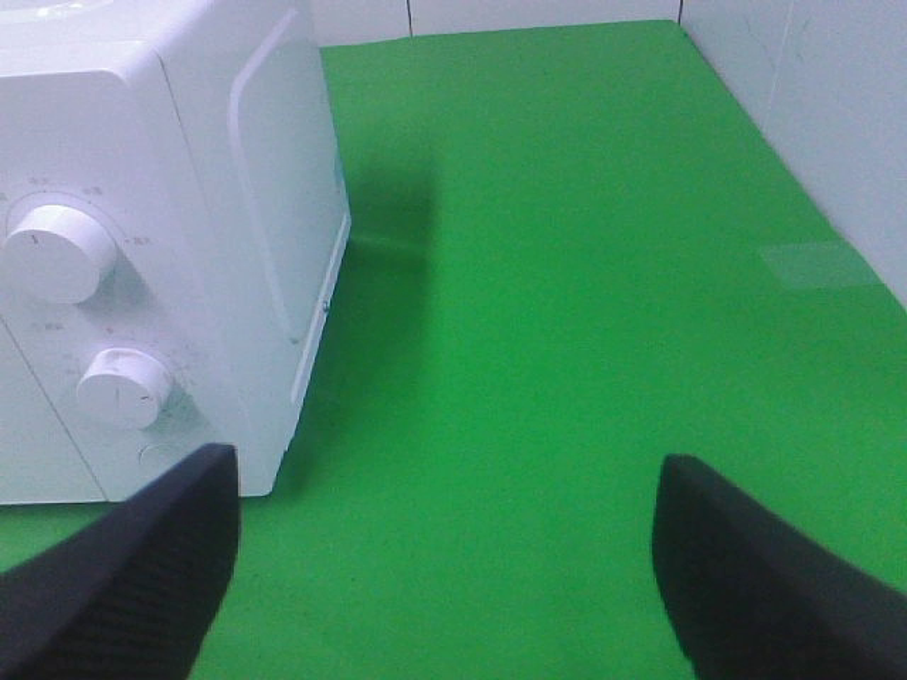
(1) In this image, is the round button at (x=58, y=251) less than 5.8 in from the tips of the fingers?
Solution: No
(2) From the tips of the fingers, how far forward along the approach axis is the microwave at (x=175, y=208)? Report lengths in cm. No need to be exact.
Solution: Ignoring sideways offset, the microwave at (x=175, y=208) is ahead of the fingertips along the gripper's axis by 17 cm.
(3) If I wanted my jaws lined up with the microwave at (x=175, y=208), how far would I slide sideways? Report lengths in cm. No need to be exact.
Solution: To line the gripper up with the microwave at (x=175, y=208), it needs to move 10 cm left.
